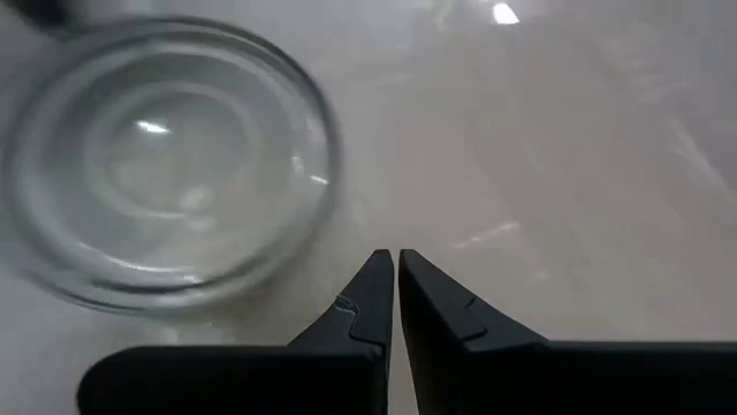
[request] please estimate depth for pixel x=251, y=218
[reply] 0.13 m.
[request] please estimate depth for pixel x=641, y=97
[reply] 0.20 m.
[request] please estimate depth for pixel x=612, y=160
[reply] 0.18 m.
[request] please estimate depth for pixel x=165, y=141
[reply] 0.13 m.
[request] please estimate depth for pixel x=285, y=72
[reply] 0.15 m.
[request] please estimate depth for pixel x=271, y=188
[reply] 0.13 m.
